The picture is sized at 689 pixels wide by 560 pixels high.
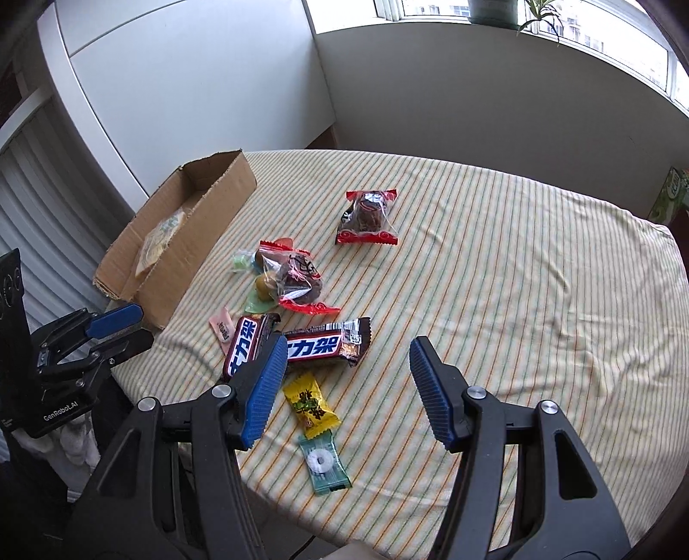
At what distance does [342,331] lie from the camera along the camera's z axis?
19.1 cm

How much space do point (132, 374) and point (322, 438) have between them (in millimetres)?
238

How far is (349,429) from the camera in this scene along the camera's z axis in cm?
16.1

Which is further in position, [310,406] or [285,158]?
[285,158]

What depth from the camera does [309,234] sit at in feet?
0.939

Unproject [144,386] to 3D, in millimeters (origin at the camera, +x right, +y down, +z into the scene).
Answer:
(-217, 123, 206)

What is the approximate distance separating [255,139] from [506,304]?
59.4 centimetres

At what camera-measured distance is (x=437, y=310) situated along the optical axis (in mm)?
203

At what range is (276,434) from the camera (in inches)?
6.56

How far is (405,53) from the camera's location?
1.639 ft

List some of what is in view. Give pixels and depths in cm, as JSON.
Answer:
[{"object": "yellow candy", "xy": [310, 403], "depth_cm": 16.9}, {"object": "striped cloth", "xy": [517, 280], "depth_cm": 19.9}, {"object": "mint", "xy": [324, 462], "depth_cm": 14.6}]

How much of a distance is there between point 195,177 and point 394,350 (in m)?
0.430

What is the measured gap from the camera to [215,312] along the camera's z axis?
0.804ft

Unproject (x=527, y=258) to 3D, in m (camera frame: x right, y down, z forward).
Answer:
(0.172, -0.013, 0.208)

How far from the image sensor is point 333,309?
21.3 centimetres

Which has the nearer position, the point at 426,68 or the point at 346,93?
the point at 426,68

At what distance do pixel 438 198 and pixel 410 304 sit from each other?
0.135 metres
